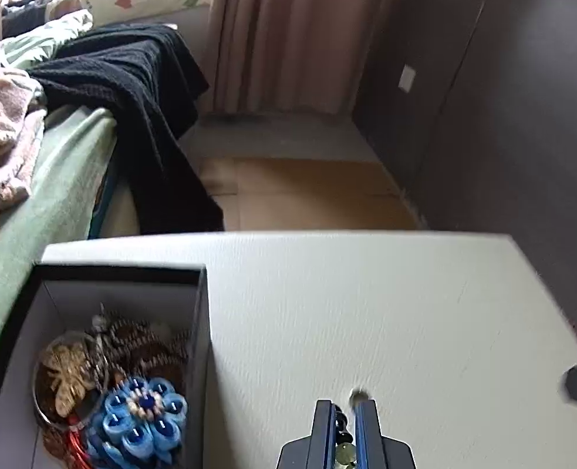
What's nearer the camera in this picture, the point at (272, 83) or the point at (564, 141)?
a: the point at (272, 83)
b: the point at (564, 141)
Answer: b: the point at (564, 141)
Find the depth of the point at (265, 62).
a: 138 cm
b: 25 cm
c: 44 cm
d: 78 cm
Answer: a: 138 cm
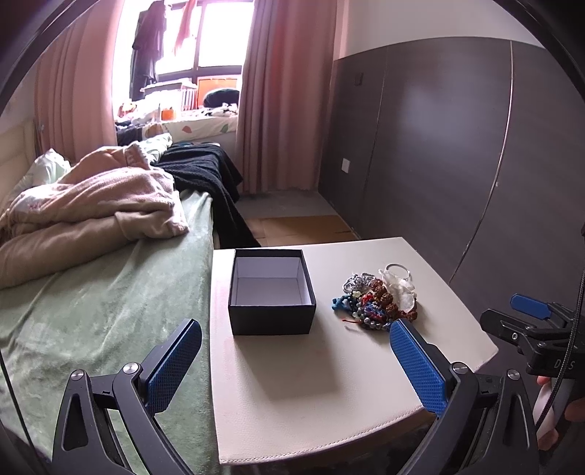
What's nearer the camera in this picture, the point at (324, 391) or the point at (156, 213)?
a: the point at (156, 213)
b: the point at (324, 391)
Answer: b: the point at (324, 391)
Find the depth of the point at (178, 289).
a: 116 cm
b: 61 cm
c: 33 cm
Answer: c: 33 cm
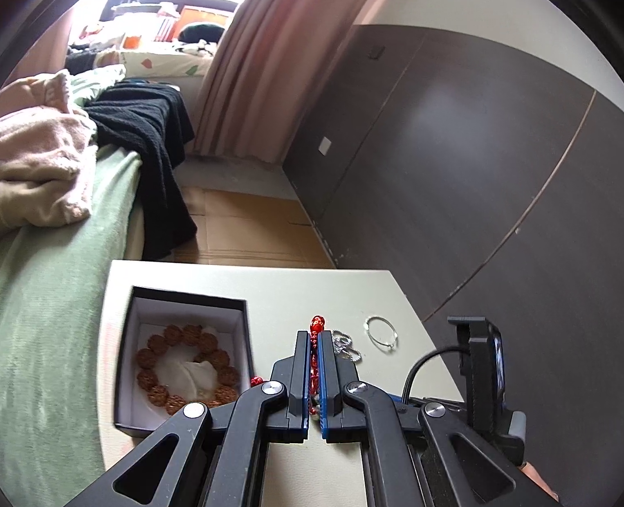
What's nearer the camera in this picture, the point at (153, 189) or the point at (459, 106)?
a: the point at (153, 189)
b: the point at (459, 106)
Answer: a: the point at (153, 189)
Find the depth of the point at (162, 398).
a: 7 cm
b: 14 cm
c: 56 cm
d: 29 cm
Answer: b: 14 cm
